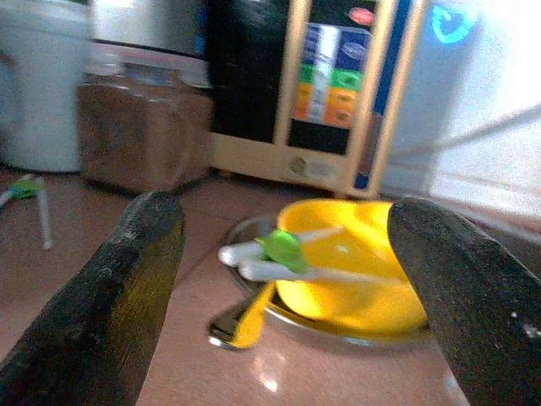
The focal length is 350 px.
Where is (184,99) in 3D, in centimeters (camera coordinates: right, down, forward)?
(-8.9, -10.4, 34.2)

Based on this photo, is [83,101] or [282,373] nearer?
[282,373]

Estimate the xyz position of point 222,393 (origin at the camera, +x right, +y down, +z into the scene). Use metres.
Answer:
(-0.024, 0.092, 0.163)

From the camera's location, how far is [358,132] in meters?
0.385

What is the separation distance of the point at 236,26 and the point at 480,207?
446mm

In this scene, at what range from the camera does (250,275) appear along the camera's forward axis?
0.132 metres

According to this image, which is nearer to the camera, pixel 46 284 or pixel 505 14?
pixel 46 284

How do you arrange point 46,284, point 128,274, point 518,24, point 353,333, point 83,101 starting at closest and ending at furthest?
point 128,274, point 353,333, point 46,284, point 83,101, point 518,24

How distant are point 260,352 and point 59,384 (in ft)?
0.509

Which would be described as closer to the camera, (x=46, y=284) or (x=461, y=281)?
(x=461, y=281)

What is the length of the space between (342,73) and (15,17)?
33.0cm

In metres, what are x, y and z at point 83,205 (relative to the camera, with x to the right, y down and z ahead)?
(-0.184, 0.003, 0.329)

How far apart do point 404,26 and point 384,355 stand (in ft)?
1.033

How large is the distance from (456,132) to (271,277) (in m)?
0.485

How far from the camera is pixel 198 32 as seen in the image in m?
0.388

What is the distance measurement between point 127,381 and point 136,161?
0.995ft

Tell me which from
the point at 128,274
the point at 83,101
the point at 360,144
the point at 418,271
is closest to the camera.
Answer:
the point at 128,274

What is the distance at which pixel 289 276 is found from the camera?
0.145m

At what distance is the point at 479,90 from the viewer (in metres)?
0.490

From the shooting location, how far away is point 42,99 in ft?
1.166

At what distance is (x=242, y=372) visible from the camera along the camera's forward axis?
0.177m

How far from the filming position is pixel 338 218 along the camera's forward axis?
27.0cm

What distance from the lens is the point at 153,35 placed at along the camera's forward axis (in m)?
0.327
